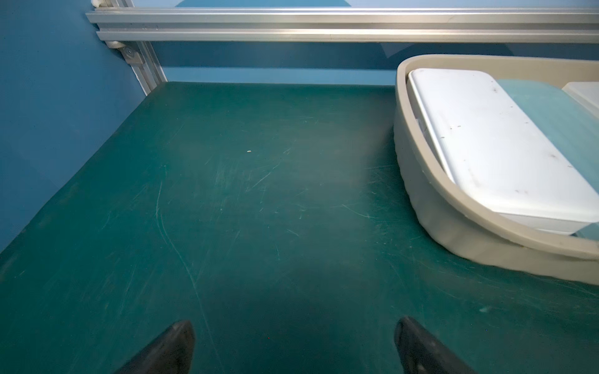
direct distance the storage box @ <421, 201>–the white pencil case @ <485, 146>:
0.068 m.
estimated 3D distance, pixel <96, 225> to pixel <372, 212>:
0.264 m.
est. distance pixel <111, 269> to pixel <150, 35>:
0.311 m.
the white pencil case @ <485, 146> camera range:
0.175 m.
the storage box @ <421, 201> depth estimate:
0.179 m.
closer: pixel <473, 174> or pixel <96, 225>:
Pixel <473, 174>.
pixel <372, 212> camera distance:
0.200 m.
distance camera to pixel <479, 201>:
0.144 m.
